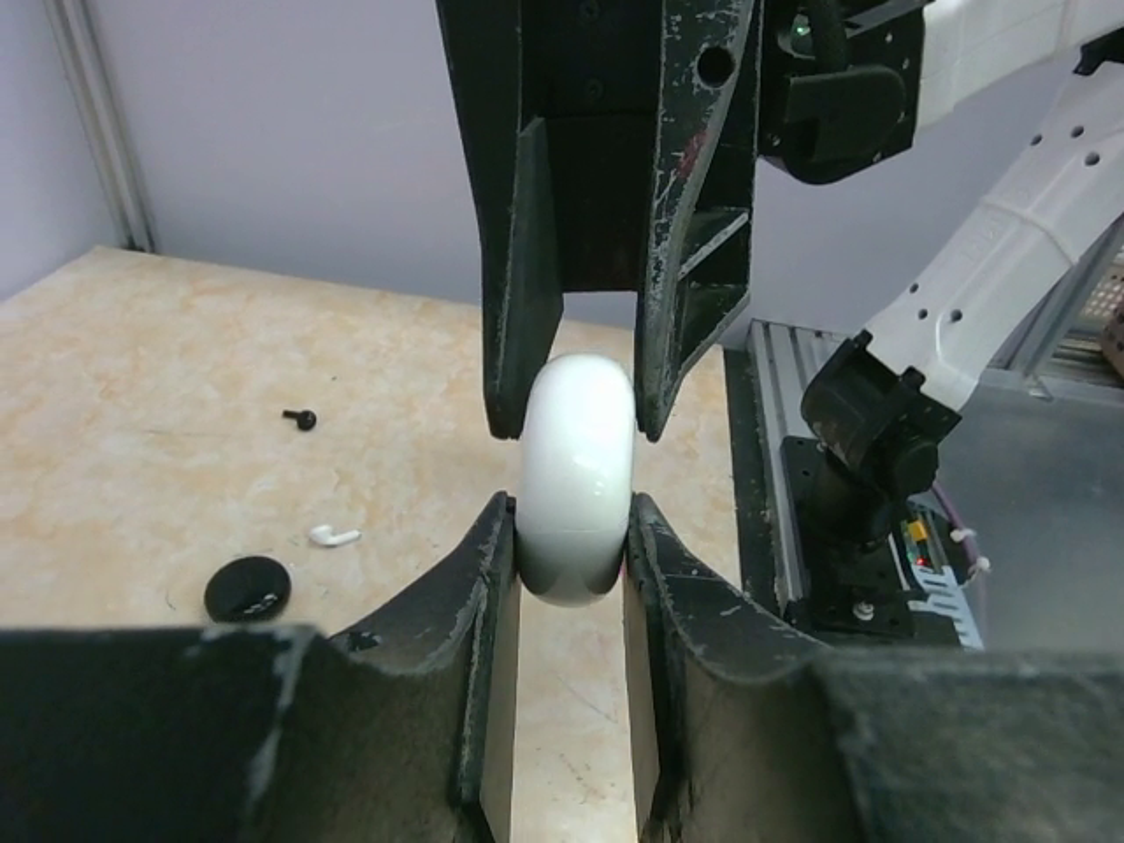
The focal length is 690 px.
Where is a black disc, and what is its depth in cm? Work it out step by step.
Location: (246, 589)
Edge pixels: (206, 589), (290, 589)
Size in pixels = 290 - 206 = 84 px
True size ~ 4.9 cm
Depth = focal length * true size / size in pixels = 690 * 4.9 / 84 = 40.3 cm
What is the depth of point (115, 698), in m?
0.03
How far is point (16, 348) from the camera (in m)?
0.60
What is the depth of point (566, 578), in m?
0.12
